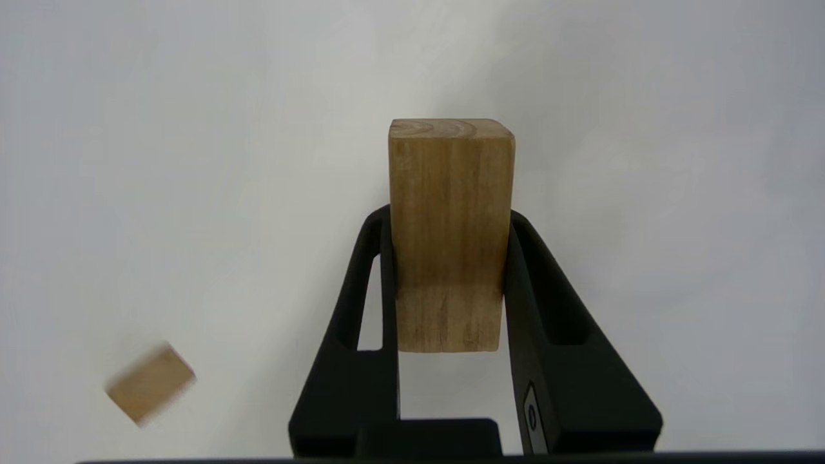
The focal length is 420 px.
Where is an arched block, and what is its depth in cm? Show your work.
Position in the image: (450, 232)
Opposite edges: (392, 235), (508, 235)
Size in the image = 508 - 392 = 116 px
Physical size ≈ 2.8 cm
Depth = focal length · physical size / size in the image = 420 · 2.8 / 116 = 10.1 cm
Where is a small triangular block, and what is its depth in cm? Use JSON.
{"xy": [150, 383], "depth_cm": 22.2}
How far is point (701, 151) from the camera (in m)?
0.18
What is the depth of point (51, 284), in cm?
21.6
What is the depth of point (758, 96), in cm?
17.4
